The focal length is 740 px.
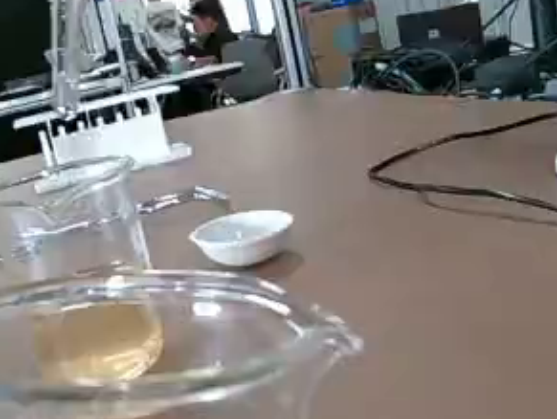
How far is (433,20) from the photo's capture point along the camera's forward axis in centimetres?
143.5

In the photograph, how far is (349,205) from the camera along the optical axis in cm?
59.5

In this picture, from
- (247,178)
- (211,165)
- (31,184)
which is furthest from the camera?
(211,165)

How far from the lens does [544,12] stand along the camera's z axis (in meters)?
1.218

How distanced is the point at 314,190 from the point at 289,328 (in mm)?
546

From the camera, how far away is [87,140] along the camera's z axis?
3.209 feet

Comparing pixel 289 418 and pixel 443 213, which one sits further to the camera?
pixel 443 213

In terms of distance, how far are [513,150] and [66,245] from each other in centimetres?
45.2

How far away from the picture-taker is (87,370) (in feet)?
0.430

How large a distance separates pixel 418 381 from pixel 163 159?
0.736m

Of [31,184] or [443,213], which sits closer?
[31,184]

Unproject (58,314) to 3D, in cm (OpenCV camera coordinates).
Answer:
(-4.0, 1.9, 13.1)

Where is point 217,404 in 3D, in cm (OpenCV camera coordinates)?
(-0.8, 2.5, 9.7)

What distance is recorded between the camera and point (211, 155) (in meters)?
0.963

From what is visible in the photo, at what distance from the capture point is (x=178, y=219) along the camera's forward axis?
0.655m

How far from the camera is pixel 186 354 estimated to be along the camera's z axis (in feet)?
0.440

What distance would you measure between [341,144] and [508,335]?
55.5 cm

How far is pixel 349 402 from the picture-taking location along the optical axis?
30.0 centimetres

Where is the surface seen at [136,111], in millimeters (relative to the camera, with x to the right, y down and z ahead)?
(-197, -135, 1008)

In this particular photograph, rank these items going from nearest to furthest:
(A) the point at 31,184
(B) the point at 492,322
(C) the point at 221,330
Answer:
(C) the point at 221,330
(B) the point at 492,322
(A) the point at 31,184

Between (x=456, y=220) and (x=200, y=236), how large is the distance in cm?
17.0

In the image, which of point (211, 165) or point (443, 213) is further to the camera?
point (211, 165)

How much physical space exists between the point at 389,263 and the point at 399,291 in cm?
4.8
